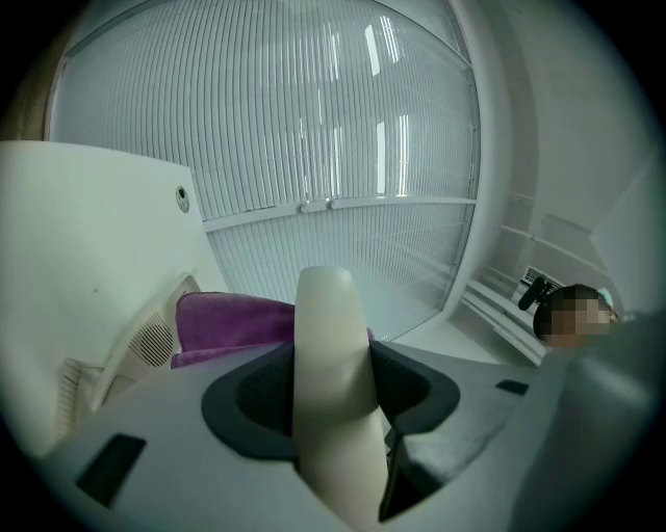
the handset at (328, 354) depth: 3.7 in
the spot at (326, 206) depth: 20.8 in
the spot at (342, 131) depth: 17.8 in
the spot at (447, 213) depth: 34.3 in
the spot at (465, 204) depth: 36.9 in
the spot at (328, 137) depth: 17.6 in
